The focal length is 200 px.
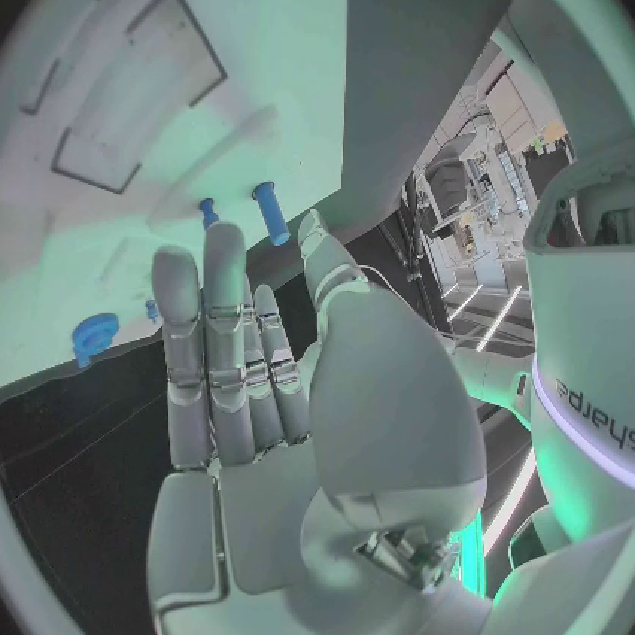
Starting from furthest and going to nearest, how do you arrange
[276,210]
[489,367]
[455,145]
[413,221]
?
1. [455,145]
2. [413,221]
3. [489,367]
4. [276,210]

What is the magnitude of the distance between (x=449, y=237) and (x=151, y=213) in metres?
3.87

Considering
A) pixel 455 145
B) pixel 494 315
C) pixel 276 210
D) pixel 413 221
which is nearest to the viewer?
pixel 276 210

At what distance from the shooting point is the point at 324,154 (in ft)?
0.55

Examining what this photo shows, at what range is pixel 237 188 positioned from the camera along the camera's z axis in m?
0.14

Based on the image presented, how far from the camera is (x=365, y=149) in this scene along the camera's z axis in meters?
0.19

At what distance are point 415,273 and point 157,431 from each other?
1101 millimetres

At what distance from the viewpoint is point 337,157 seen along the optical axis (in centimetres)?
18.3

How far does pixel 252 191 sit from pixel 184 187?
0.206ft

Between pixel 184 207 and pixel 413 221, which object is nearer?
pixel 184 207

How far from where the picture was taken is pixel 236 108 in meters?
0.08

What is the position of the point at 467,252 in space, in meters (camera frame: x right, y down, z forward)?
(2.429, -0.861, 2.681)

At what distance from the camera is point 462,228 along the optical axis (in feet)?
8.73

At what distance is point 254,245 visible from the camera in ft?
0.89

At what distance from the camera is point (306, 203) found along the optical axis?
0.800 feet

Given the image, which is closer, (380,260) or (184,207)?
(184,207)

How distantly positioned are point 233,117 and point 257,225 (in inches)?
5.46

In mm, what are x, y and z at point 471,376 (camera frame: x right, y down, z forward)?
(342, 104, 362)

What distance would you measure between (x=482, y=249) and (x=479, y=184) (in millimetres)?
1177

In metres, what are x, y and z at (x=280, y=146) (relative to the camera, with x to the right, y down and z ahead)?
(-0.028, -0.103, 0.130)

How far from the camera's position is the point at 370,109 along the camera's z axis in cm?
13.5

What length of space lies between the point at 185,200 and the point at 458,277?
4806 millimetres
